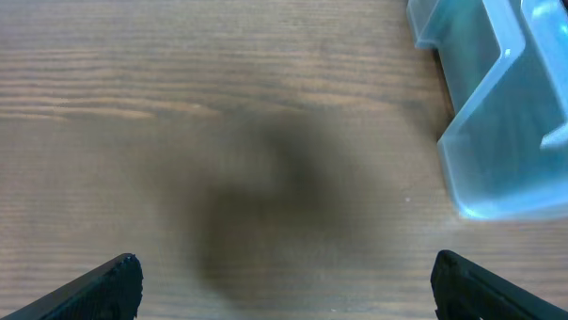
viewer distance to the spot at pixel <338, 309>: 21 cm.
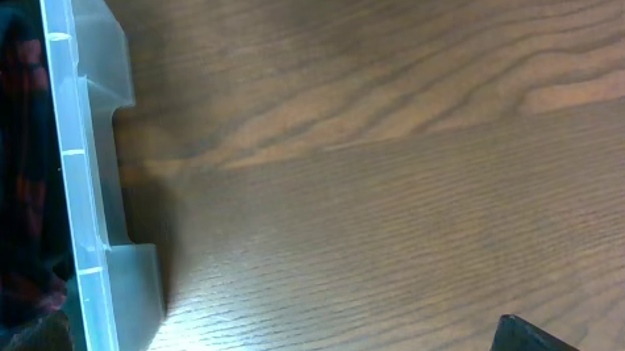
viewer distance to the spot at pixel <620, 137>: 33 cm.
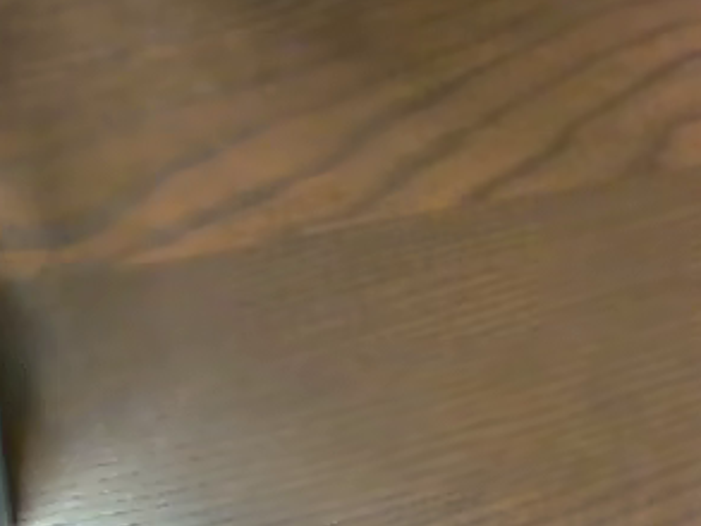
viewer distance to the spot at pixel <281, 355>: 31 cm.
